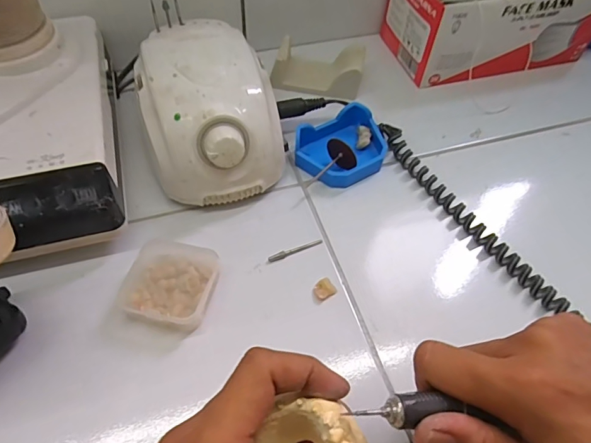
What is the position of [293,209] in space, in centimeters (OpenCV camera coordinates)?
(-0.1, -1.0, 35.1)

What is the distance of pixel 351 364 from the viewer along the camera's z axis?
0.280 m

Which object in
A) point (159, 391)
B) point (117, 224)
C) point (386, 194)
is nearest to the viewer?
point (159, 391)

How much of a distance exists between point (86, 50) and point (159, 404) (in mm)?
279

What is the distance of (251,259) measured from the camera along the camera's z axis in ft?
1.051

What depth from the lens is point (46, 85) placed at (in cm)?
32.1

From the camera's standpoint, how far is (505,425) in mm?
202

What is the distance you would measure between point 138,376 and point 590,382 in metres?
0.244

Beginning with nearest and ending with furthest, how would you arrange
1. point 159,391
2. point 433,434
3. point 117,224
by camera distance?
point 433,434
point 159,391
point 117,224

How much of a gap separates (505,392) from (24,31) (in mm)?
370

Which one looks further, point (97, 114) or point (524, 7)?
point (524, 7)

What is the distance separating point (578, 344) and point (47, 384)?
29.8 centimetres

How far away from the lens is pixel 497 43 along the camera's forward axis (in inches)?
16.05

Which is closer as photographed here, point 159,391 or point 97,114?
point 159,391

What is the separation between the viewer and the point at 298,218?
0.346m

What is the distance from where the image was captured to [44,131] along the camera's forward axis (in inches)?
11.66

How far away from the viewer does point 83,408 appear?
0.259 m

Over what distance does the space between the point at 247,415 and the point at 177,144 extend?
196 mm

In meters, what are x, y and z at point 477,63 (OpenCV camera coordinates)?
(0.171, -0.148, 0.406)

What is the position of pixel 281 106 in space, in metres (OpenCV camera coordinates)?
(-0.012, -0.098, 0.371)

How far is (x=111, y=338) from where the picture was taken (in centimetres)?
28.5

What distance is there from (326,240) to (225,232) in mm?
78

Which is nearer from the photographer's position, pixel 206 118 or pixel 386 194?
pixel 206 118
